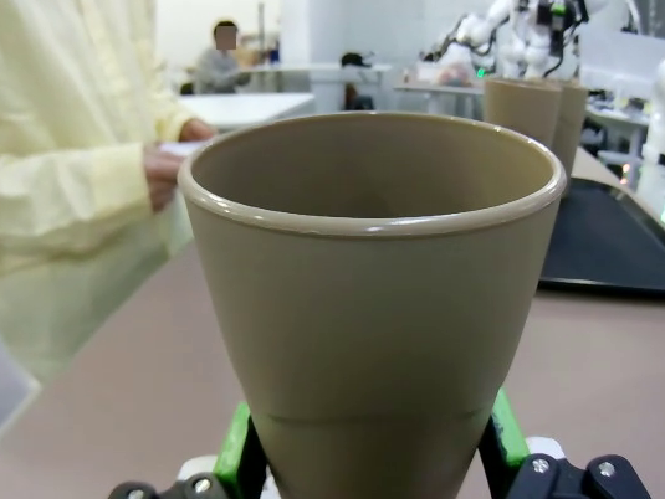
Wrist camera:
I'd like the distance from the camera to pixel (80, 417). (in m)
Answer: Close to 0.233 metres.
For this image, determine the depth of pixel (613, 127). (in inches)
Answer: Around 80.1 inches.
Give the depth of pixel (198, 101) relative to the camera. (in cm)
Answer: Roughly 158.8 centimetres.
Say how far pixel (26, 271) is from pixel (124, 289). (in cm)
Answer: Close to 13.8 centimetres.
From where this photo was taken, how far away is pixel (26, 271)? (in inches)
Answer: Depth: 17.7 inches.
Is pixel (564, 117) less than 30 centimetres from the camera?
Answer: Nope.
